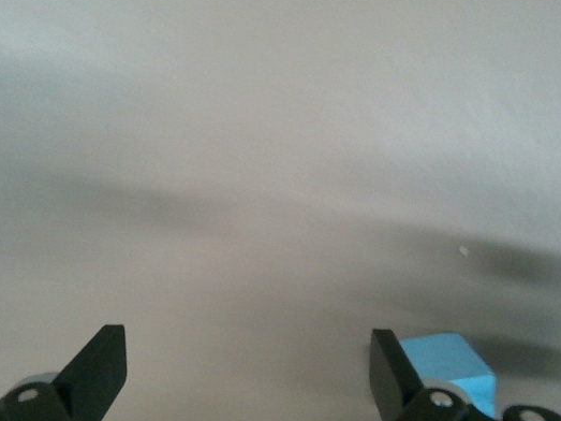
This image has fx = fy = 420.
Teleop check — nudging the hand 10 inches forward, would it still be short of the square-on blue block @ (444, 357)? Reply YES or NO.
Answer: NO.
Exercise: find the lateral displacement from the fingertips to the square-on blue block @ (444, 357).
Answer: Right: 14.1 centimeters.
